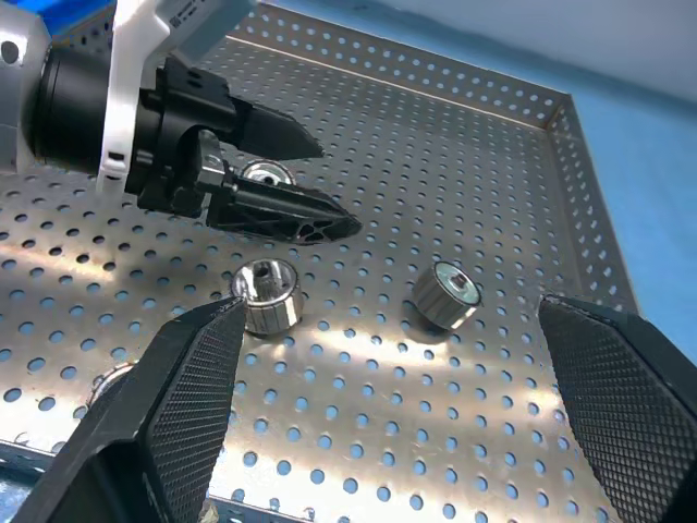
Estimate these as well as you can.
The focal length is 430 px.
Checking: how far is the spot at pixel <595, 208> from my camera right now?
Maybe 379mm.
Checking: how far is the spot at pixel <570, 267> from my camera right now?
Maybe 354mm.
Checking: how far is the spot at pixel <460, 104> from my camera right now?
Maybe 492mm.
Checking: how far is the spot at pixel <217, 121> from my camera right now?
Maybe 196mm.
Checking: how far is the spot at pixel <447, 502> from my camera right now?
Maybe 214mm.
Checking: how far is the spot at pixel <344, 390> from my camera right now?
Maybe 242mm.
